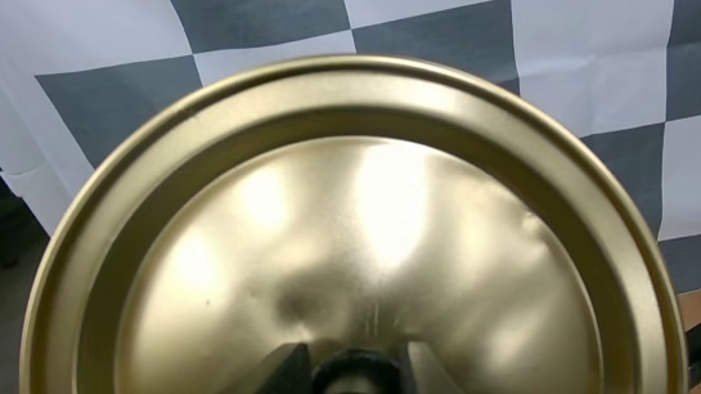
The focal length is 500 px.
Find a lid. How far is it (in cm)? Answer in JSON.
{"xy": [336, 204], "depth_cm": 14.1}
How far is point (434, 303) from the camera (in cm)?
14.0
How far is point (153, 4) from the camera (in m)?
0.450
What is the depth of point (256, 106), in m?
0.135
